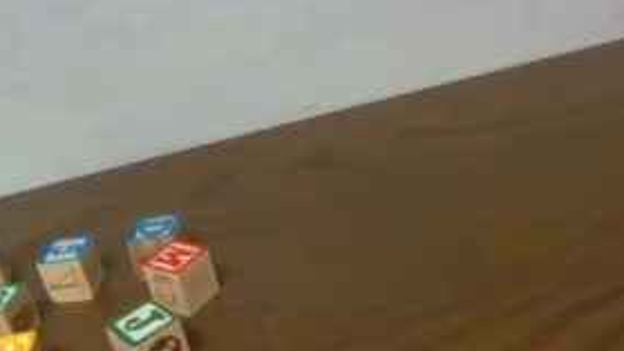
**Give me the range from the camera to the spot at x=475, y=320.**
0.368 m

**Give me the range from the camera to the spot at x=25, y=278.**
0.471 m

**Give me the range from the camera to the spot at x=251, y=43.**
0.603 m

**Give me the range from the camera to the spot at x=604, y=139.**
0.516 m

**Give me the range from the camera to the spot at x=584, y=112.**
0.555 m

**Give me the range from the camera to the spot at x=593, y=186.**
0.465 m

